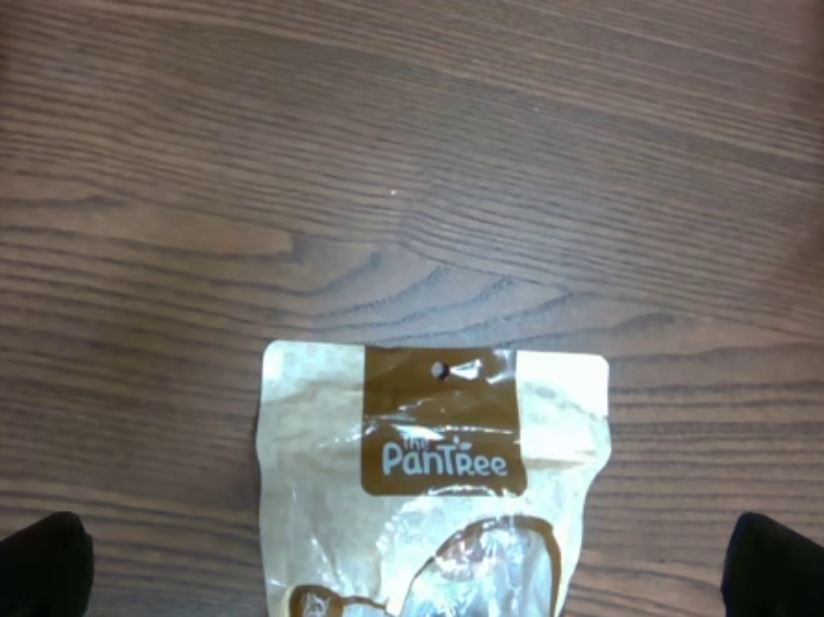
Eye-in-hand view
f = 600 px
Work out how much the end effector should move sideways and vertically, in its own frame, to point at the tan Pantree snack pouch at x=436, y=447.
0.016 m right; 0.081 m down.
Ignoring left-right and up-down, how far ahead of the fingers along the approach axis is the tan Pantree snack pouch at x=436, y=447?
0.135 m.
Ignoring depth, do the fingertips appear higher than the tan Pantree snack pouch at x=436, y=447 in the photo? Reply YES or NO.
NO.
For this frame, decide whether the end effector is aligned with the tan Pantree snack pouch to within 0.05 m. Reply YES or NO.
NO.
